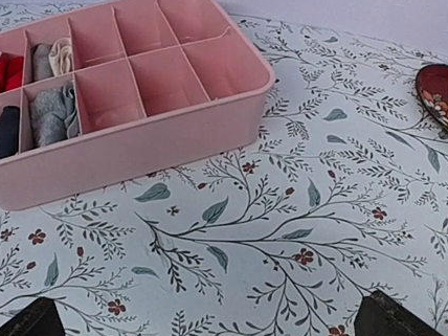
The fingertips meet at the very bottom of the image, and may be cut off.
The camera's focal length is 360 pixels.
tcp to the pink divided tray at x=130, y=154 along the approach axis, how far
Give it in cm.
21.2 centimetres along the approach axis.
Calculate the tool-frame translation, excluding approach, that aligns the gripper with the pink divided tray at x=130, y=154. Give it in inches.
It's 2.6 inches left and 2.3 inches down in the gripper's frame.
